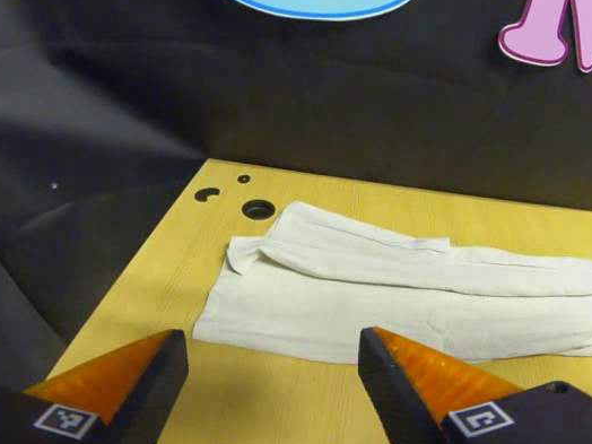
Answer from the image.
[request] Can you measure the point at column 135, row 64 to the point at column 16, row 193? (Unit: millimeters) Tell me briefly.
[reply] Around 353 millimeters.
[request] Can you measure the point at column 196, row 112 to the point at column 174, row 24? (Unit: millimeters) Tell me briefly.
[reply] Around 180 millimeters.
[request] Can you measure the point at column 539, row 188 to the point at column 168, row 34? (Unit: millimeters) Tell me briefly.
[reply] Around 718 millimeters.
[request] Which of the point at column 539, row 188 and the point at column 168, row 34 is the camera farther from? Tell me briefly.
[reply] It's the point at column 539, row 188.
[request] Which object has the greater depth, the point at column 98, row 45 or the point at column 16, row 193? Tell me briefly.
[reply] Looks like the point at column 16, row 193.
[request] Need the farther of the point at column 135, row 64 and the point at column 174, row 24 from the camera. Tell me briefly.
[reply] The farther one is the point at column 135, row 64.
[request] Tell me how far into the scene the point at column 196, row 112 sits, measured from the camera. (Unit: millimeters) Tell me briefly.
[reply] Somewhere near 562 millimeters.
